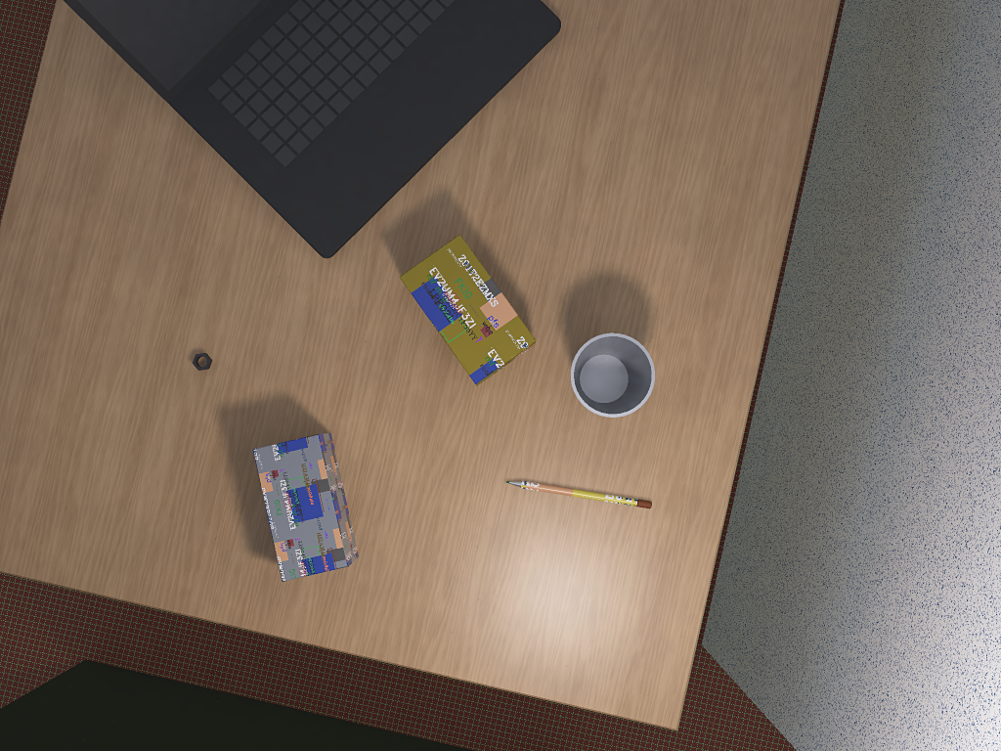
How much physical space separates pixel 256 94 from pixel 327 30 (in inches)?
3.77

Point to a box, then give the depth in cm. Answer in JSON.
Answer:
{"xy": [306, 506], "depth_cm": 106.2}

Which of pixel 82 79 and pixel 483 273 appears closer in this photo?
pixel 483 273

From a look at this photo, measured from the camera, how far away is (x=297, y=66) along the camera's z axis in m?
1.146

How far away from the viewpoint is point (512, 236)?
1.152 meters

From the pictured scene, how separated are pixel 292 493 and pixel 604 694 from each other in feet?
1.207

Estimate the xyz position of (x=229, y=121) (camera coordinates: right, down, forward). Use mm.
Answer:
(-271, -254, 1145)

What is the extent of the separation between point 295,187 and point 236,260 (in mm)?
95

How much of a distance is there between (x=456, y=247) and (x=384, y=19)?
0.256 metres

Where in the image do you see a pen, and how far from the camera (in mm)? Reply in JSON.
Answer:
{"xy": [582, 494], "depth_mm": 1134}

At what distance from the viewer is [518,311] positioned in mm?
1149

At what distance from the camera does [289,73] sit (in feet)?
3.758

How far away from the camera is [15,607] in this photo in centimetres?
179.0

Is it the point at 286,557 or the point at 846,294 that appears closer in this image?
the point at 286,557

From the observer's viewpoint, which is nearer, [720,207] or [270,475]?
[270,475]

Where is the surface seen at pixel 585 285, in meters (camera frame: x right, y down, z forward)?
(0.085, -0.091, 1.150)

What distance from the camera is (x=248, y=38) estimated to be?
1.148 metres

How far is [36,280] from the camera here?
115.0cm

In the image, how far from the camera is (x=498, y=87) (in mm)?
1146
